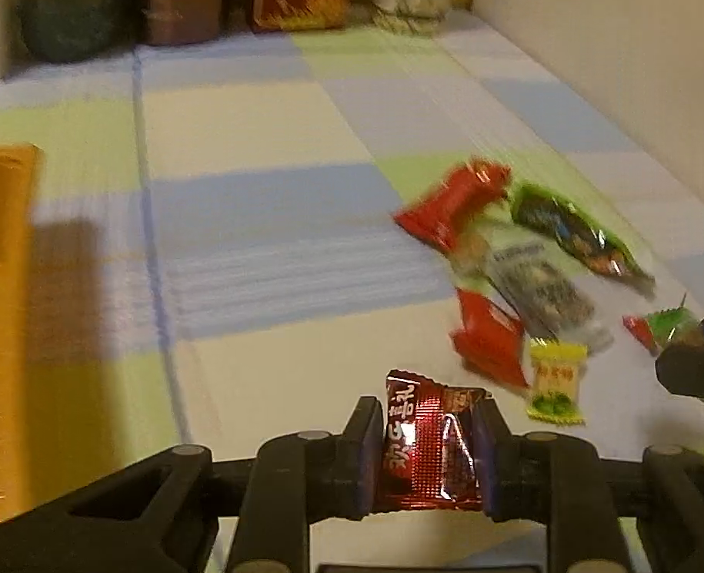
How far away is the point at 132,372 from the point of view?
27.9 centimetres

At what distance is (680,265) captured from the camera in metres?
0.39

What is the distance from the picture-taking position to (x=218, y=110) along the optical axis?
470 mm

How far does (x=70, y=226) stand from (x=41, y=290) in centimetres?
5.9

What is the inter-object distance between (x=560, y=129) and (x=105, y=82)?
0.44 metres

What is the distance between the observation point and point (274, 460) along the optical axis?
9.5 cm

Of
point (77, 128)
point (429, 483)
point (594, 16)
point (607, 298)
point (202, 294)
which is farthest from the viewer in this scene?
point (594, 16)

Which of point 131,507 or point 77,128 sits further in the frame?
point 77,128

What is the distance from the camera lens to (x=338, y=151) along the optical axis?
17.44 inches

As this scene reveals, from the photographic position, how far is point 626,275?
0.37 meters

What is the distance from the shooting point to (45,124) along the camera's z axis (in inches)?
16.97

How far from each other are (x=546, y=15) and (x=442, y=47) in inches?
5.48

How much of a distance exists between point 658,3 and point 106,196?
0.53 m

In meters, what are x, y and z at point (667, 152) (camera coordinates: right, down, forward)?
(0.311, -0.134, 0.501)

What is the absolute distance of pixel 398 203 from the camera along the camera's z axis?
40.0 centimetres

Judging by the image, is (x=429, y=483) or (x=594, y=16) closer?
(x=429, y=483)

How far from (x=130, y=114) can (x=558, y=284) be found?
371 millimetres

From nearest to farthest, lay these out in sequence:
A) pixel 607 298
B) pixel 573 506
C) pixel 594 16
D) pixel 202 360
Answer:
pixel 573 506
pixel 202 360
pixel 607 298
pixel 594 16

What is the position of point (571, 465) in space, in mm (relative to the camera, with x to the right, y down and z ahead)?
(36, 30, 88)

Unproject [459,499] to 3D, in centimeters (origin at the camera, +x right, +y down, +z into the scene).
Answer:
(2.5, 5.3, 13.3)

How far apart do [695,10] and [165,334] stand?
20.53 inches

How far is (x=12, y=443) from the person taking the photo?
0.17m

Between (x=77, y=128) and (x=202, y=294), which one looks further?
(x=77, y=128)
